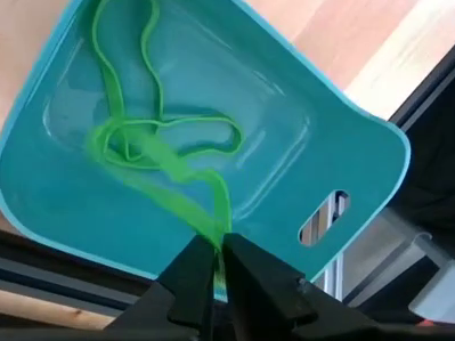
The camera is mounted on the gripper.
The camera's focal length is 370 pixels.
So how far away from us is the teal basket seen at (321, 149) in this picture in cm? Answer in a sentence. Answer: I'd say 19.5 centimeters.
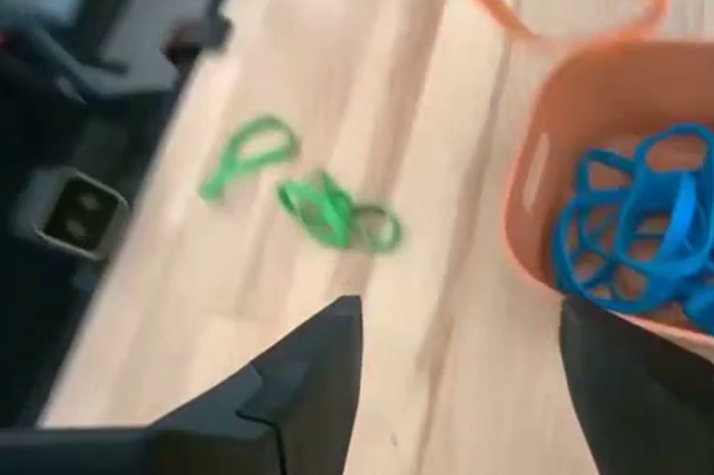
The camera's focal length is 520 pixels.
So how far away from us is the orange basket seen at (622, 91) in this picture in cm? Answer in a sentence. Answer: I'd say 21.4 centimeters.
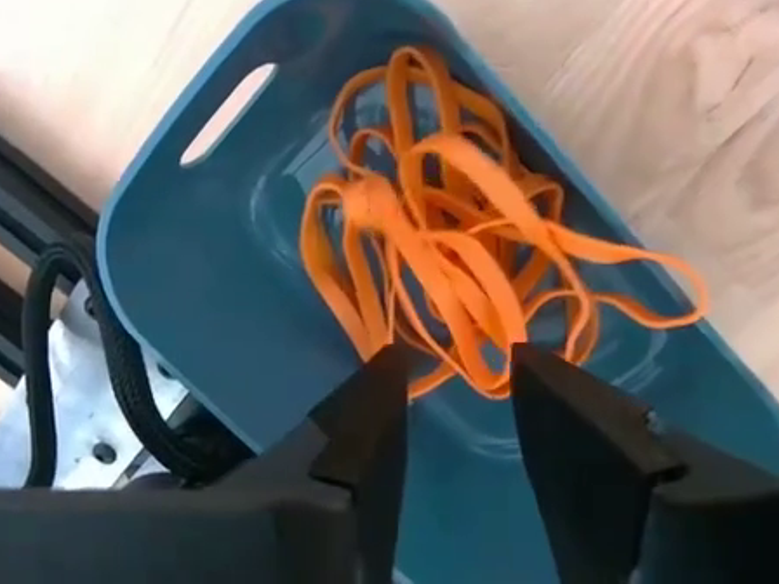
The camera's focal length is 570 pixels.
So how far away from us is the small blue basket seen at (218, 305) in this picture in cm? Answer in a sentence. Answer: I'd say 15.9 centimeters.
